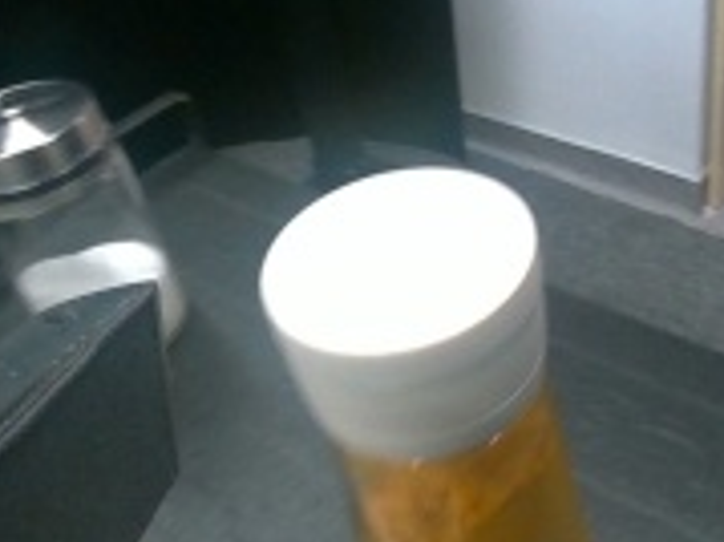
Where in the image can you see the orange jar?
(450, 422)

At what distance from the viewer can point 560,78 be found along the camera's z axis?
197.8 cm

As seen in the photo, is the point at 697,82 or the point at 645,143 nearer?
the point at 697,82

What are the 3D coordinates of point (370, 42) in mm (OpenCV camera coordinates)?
(16, -334, 1292)

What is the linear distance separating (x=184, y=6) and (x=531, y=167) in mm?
1312

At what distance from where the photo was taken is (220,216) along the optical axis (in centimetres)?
50.2

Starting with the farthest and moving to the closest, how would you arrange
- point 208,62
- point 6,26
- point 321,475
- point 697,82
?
point 697,82
point 208,62
point 6,26
point 321,475

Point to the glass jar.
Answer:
(58, 208)

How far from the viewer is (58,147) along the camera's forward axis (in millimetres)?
391

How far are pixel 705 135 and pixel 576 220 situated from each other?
13.98 inches

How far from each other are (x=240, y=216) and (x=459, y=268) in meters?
0.307

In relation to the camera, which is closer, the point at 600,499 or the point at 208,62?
the point at 600,499

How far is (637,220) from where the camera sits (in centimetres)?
196.4

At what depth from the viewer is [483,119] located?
225.7 cm

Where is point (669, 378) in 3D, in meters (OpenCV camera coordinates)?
(0.126, 0.044, 0.348)

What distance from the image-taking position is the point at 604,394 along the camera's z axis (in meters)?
0.350

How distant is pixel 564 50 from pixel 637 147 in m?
0.281

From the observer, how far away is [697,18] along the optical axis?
5.375ft

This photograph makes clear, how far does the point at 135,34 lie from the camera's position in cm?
105.8
